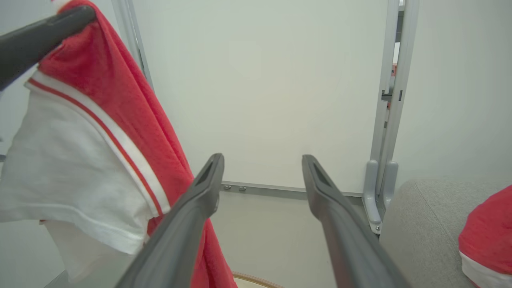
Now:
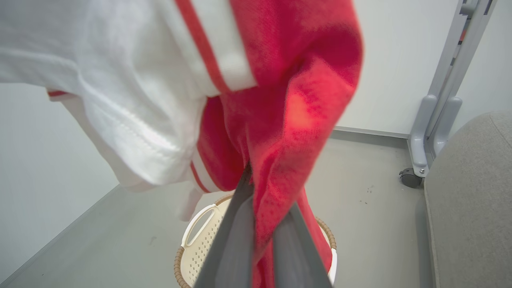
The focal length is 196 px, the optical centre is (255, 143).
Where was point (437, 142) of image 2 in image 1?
[386, 200]
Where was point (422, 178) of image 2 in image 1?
[379, 235]
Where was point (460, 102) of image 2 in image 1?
[396, 165]
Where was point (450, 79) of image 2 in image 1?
[384, 147]
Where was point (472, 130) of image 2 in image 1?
[403, 193]
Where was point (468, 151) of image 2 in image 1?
[403, 213]
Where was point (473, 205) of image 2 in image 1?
[413, 264]
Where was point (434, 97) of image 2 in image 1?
[376, 162]
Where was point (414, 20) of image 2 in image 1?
[349, 104]
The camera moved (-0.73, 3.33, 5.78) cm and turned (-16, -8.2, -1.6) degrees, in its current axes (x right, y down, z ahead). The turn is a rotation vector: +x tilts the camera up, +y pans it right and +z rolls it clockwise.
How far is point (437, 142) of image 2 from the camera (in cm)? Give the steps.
Match in image 1: (386, 200)
Lens distortion: too large to triangulate
Depth by eye ≈ 63.4 cm
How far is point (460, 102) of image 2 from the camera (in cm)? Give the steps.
Match in image 1: (396, 165)
Lens distortion: too large to triangulate
Depth by eye ≈ 56.8 cm
